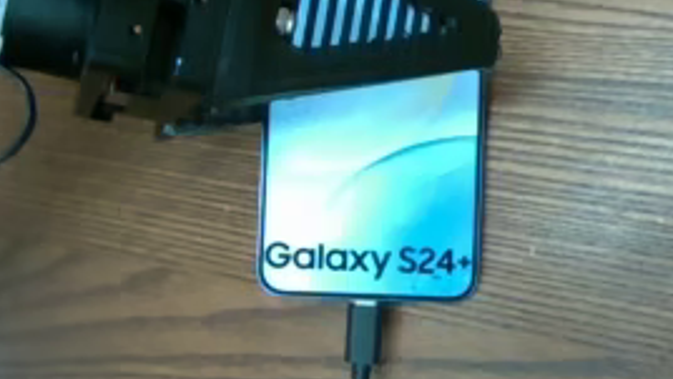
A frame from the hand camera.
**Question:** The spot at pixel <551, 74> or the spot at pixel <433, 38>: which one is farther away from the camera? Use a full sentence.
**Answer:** When the spot at pixel <551, 74> and the spot at pixel <433, 38> are compared by camera distance, the farther is the spot at pixel <551, 74>.

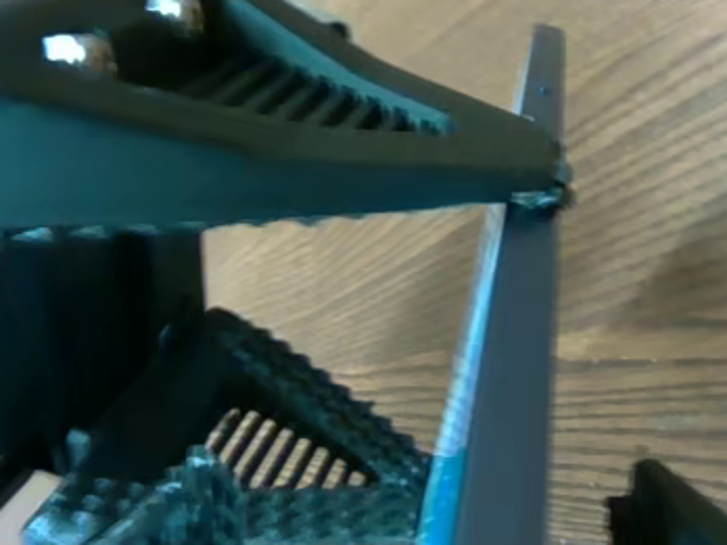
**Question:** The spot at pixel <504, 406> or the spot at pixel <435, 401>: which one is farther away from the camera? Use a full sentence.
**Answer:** When the spot at pixel <504, 406> and the spot at pixel <435, 401> are compared by camera distance, the farther is the spot at pixel <435, 401>.

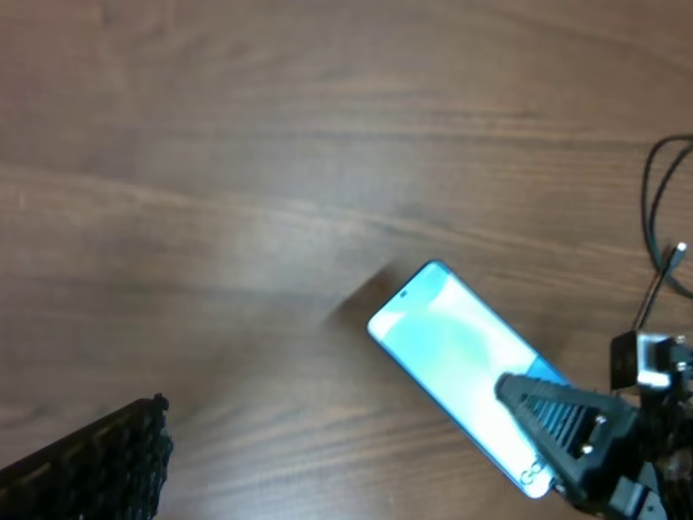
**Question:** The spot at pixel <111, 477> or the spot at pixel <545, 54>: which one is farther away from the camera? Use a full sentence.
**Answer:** When the spot at pixel <111, 477> and the spot at pixel <545, 54> are compared by camera distance, the farther is the spot at pixel <545, 54>.

